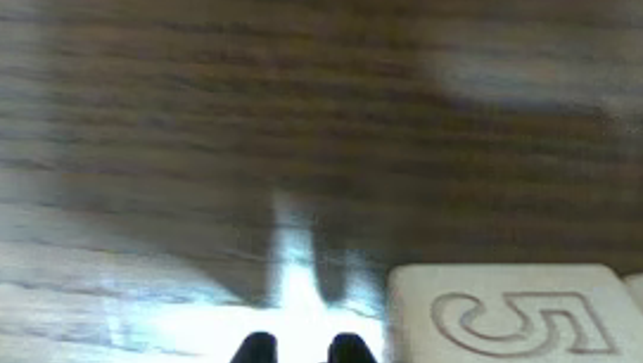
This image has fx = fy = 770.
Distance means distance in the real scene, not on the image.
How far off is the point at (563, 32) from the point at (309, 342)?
Roughly 2.1 inches in a straight line.
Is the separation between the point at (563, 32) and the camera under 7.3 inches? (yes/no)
Yes
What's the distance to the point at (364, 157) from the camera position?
It's roughly 3.9 inches from the lens.
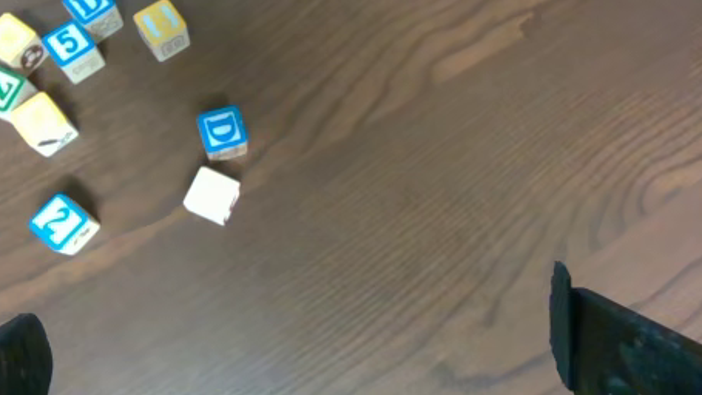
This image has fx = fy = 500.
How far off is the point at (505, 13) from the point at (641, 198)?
Roughly 7.7 inches in a straight line.
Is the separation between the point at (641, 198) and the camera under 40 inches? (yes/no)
Yes
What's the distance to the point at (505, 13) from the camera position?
It's roughly 18.2 inches from the lens.
